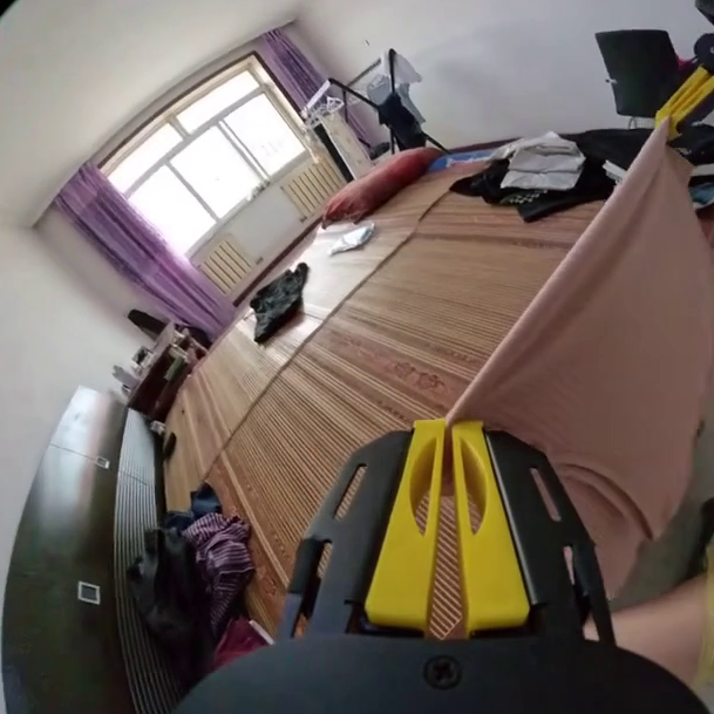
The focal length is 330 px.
The distance from the camera to the spot at (228, 409) comes out to 1.559 metres.
The depth of the spot at (461, 378) is 0.832 metres.
Of the spot at (423, 410) and the spot at (532, 153), the one in front from the camera's view is the spot at (423, 410).
Of the spot at (410, 253) and the spot at (407, 155), the more remote from the camera is the spot at (407, 155).
The distance of the spot at (532, 153) from the spot at (461, 378) is about 1.097 metres.
The vector from the spot at (410, 253) to the spot at (517, 211) has a length of 0.471 metres.
